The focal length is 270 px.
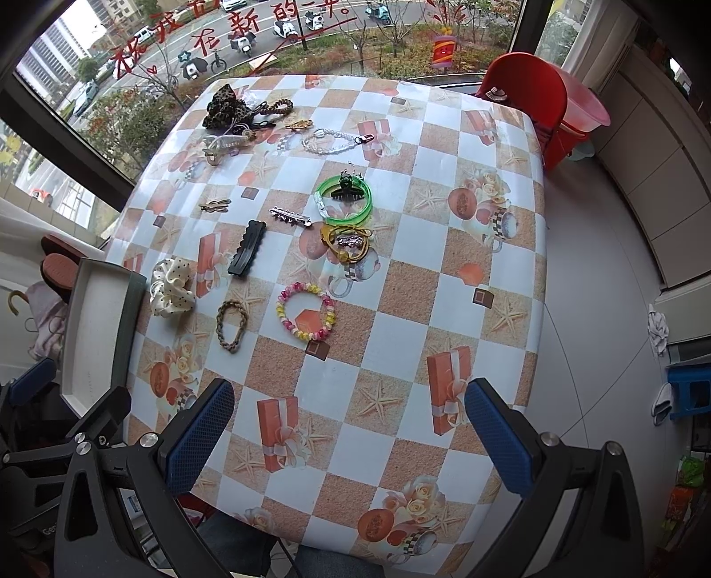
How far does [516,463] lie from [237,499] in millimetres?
356

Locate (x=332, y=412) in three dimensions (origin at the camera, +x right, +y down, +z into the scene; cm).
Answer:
(-1.8, 12.3, 29.2)

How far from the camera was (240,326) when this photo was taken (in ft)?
1.034

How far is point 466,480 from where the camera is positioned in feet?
0.831

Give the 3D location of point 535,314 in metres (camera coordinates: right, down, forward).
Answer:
(0.235, 0.013, 0.284)

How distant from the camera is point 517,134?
0.348 meters

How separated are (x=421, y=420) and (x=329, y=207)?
289mm

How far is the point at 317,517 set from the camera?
10.27 inches

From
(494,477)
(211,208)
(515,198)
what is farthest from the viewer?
(211,208)

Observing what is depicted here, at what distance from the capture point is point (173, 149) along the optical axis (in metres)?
0.408

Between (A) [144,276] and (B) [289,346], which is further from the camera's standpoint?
(A) [144,276]

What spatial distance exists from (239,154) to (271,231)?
181 millimetres

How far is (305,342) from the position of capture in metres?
0.312

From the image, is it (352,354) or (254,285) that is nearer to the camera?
(352,354)

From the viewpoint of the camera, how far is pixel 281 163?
0.372 meters

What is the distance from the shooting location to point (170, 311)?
0.301 meters

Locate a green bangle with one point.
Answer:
(343, 200)

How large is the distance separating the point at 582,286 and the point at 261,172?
4.120ft
